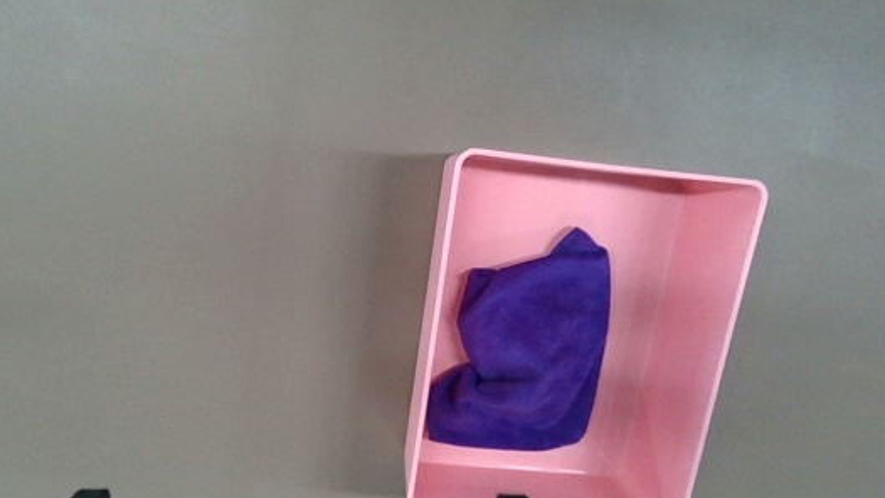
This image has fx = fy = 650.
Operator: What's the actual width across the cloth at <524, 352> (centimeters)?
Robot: Best guess: 13.8 cm.
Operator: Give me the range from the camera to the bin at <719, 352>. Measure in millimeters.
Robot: Roughly 523 mm.
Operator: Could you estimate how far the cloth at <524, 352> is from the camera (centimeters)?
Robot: Its depth is about 58.6 cm.
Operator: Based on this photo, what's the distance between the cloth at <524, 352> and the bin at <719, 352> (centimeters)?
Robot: Somewhere around 15.6 cm.
